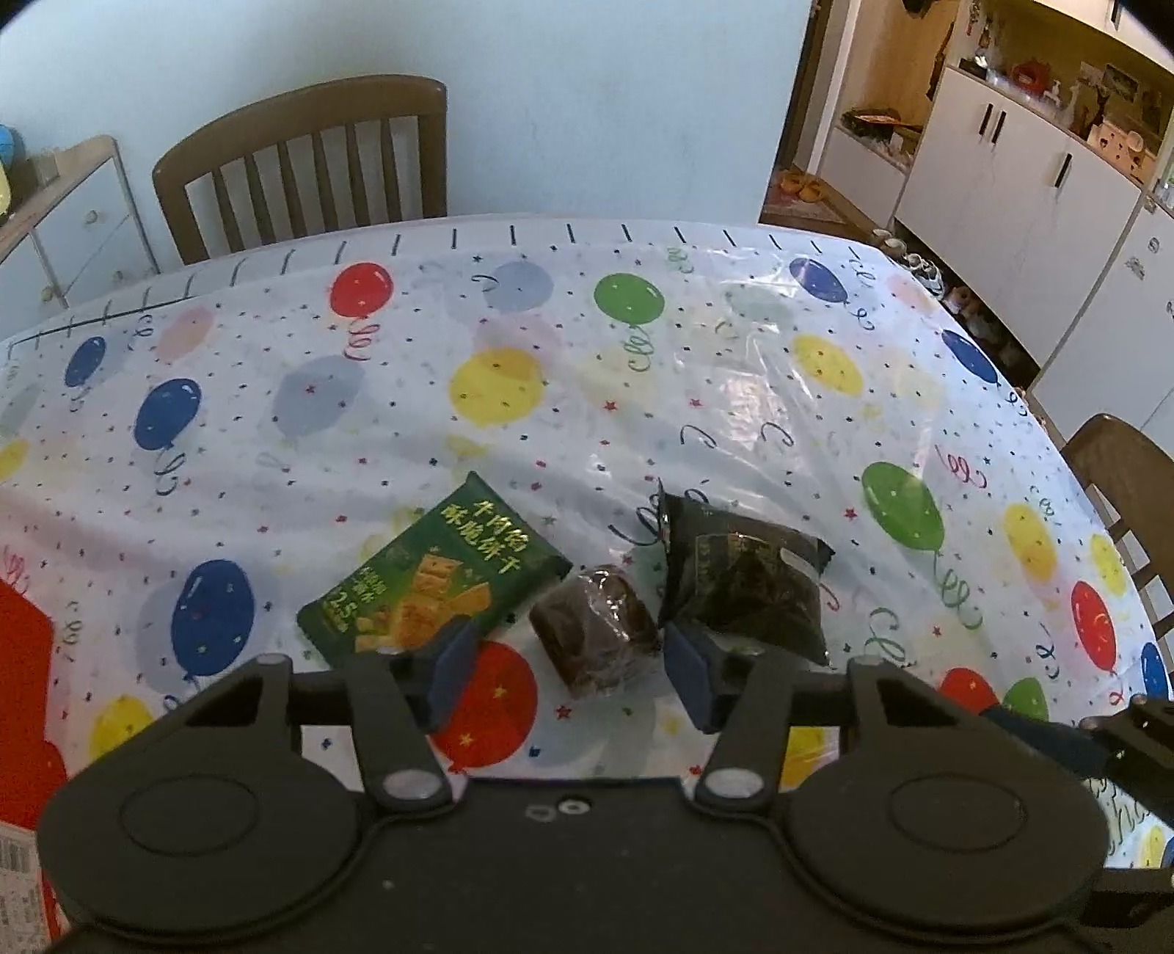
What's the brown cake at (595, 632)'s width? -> 3.3 cm
